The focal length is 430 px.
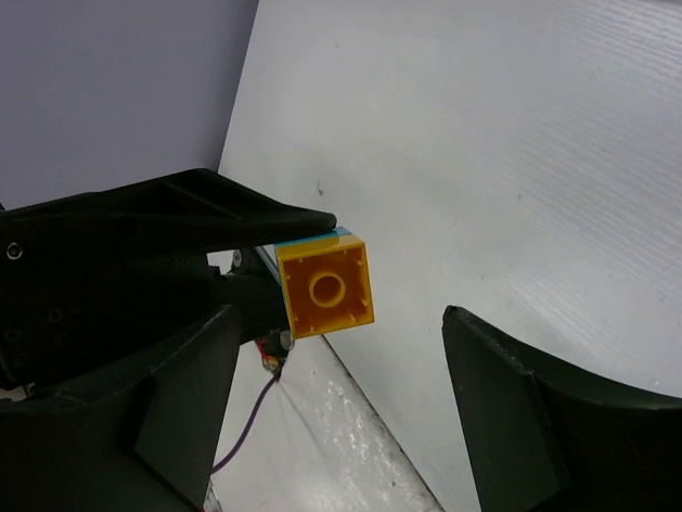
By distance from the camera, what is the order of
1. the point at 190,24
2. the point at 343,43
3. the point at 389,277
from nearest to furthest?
the point at 389,277 → the point at 343,43 → the point at 190,24

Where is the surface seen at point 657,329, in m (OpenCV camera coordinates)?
(0.185, 0.043, 0.248)

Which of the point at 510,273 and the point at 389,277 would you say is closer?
the point at 510,273

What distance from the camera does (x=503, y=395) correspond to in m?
0.092

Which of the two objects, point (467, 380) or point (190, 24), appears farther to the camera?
point (190, 24)

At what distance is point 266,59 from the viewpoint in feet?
1.954

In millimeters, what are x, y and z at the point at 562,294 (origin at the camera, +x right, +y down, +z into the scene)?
(151, 26, 290)

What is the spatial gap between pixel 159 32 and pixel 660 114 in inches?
24.05

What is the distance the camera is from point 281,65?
56.5cm

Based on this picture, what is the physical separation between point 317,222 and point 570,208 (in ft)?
0.645

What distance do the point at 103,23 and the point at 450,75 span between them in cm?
48.0

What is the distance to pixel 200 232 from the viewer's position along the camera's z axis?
0.533ft

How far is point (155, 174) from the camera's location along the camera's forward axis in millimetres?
720

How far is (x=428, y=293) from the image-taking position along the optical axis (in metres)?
0.381

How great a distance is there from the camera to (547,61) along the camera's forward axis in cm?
29.2

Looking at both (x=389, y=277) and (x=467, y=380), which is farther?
(x=389, y=277)

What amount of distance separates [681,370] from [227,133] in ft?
2.273

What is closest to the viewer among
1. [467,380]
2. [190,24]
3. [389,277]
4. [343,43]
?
[467,380]

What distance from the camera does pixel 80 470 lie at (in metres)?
0.062

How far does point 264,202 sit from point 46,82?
1.833ft

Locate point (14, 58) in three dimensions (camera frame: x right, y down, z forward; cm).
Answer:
(-41.3, -25.0, 53.2)

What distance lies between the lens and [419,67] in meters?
0.382

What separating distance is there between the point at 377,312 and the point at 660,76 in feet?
0.952
